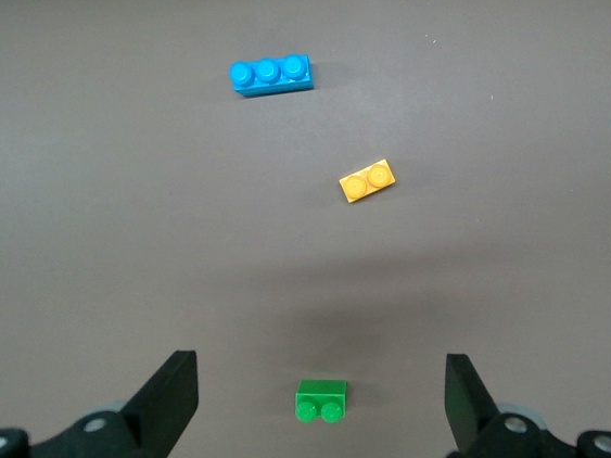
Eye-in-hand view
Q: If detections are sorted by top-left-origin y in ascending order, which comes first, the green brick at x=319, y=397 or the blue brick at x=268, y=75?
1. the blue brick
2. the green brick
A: 1. the blue brick
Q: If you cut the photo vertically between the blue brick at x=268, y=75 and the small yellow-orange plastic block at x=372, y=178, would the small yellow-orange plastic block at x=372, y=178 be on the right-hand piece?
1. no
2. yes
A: 2. yes
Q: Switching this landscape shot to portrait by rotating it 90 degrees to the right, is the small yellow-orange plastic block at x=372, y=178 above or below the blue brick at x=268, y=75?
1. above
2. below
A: 2. below
